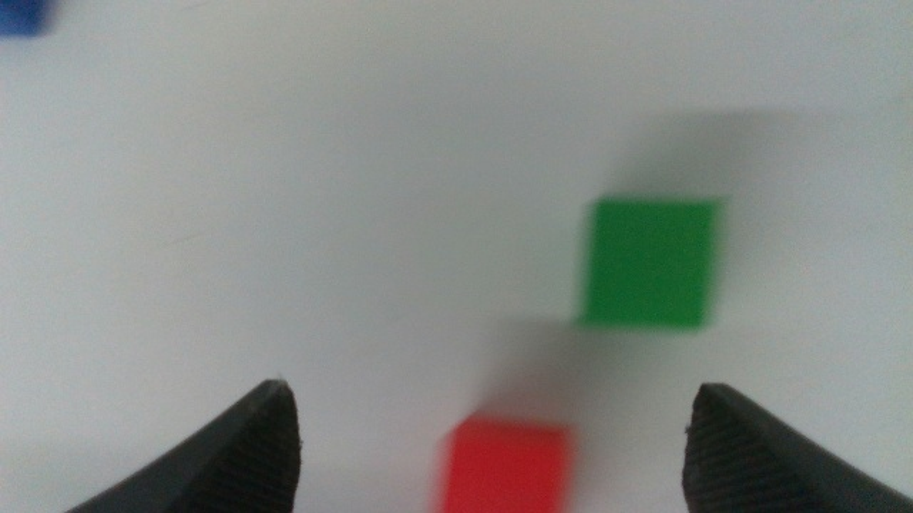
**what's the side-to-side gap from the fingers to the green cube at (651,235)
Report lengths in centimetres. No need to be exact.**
Something like 8 cm to the right.

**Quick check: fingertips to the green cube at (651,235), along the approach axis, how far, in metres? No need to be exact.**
Around 0.16 m forward.

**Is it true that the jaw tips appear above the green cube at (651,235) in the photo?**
No.

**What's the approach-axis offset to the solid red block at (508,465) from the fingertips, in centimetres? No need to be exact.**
I'd say 12 cm.

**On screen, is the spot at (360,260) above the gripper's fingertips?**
Yes.

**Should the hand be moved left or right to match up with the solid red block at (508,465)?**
The answer is right.

